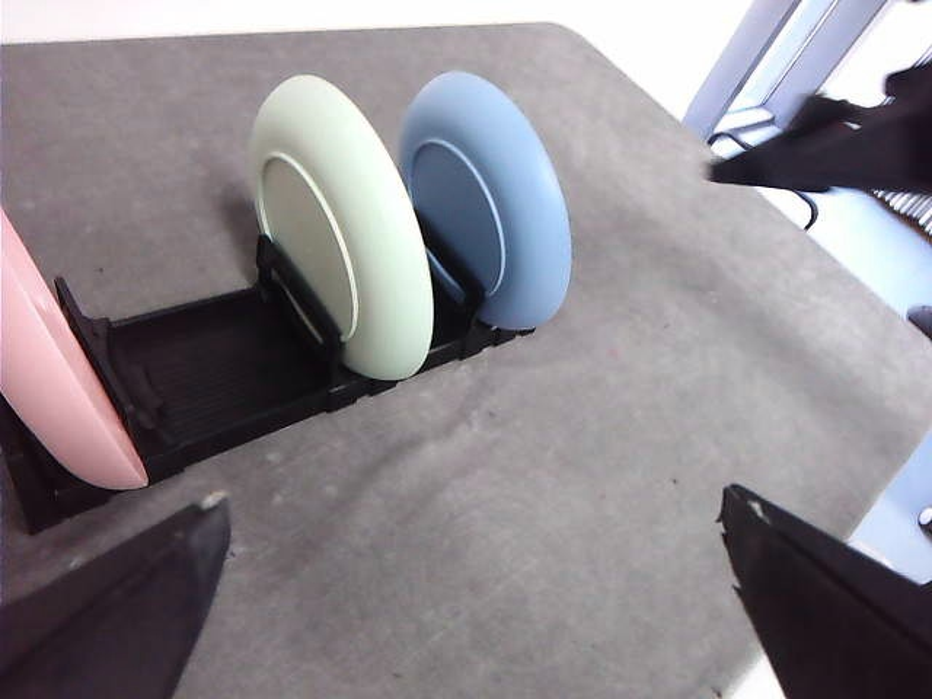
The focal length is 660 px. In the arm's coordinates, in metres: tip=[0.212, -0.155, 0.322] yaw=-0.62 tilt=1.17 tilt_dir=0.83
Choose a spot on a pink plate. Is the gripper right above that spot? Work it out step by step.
Pink plate: pixel (50, 385)
Spot straight below the gripper: below the picture
Gap right in the picture ≈ -0.138 m
Gap up in the picture ≈ 0.111 m
Picture right, in the arm's axes = (cos(yaw), sin(yaw)) = (cos(-0.62), sin(-0.62)) = (0.814, -0.581)
Picture up, in the arm's axes = (-sin(yaw), cos(yaw)) = (0.581, 0.814)
Move = gap right * picture right + gap up * picture up = -0.138 * (0.814, -0.581) + 0.111 * (0.581, 0.814) = (-0.048, 0.171) m
Goal = tip + move = (0.212, -0.155) + (-0.048, 0.171) = (0.164, 0.016) m
Length of the move = sqrt((-0.048)^2 + 0.171^2) = 0.178 m
Lined up (within 0.02 m)? 0.178 >= 0.02, so no
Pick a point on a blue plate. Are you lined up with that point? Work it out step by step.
Blue plate: pixel (476, 168)
Spot straight below the gripper: below the picture
Gap right in the picture ≈ 0.030 m
Gap up in the picture ≈ 0.326 m
Picture right, in the arm's axes = (cos(yaw), sin(yaw)) = (cos(-0.62), sin(-0.62)) = (0.814, -0.581)
Picture up, in the arm's axes = (-sin(yaw), cos(yaw)) = (0.581, 0.814)
Move = gap right * picture right + gap up * picture up = 0.030 * (0.814, -0.581) + 0.326 * (0.581, 0.814) = (0.214, 0.248) m
Goal = tip + move = (0.212, -0.155) + (0.214, 0.248) = (0.426, 0.093) m
Length of the move = sqrt(0.214^2 + 0.248^2) = 0.328 m
Lined up (within 0.02 m)? 0.328 >= 0.02, so no
